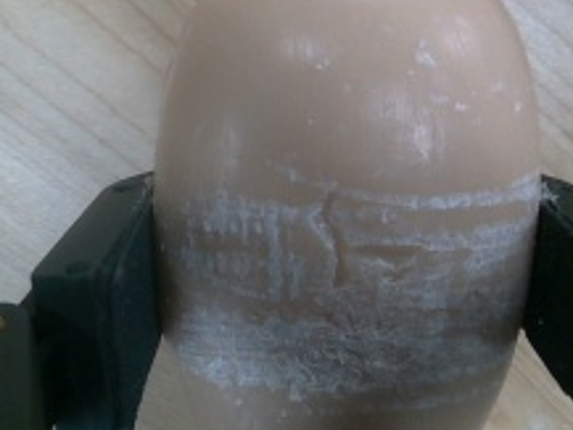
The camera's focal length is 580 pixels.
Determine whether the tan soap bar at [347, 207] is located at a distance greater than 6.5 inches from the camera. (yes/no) No.
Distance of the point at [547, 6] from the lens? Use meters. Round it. 0.11 meters.
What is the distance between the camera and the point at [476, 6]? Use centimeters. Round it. 7 centimeters.
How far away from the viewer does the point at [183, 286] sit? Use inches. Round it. 3 inches.
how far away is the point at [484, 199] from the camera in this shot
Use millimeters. 70 millimeters.
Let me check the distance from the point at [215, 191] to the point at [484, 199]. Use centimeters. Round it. 3 centimeters.
